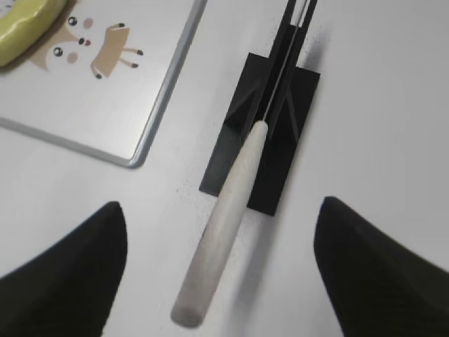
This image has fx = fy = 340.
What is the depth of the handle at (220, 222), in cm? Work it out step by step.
Actual size ~ 1.7 cm
Opposite edges: (209, 218), (238, 229)
Size in the image = sqrt((238 - 209)**2 + (229 - 218)**2) = 31 px
Distance from the camera = focal length * actual size / size in the image = 340 * 1.7 / 31 = 18.6 cm
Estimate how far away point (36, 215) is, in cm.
34.0
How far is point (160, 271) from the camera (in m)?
0.327
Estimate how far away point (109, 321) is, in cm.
32.0
